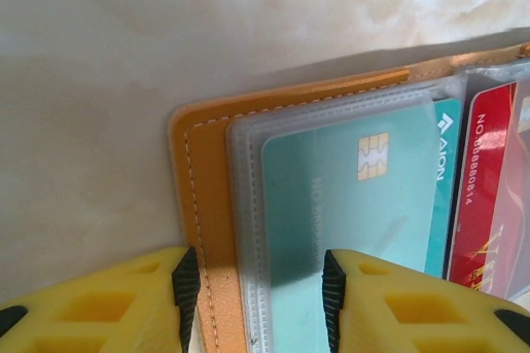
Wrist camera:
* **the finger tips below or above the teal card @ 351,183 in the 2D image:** below
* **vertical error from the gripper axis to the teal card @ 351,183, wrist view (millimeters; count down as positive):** -17
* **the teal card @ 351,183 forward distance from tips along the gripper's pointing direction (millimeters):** 9
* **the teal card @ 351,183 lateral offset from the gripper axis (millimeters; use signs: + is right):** 21
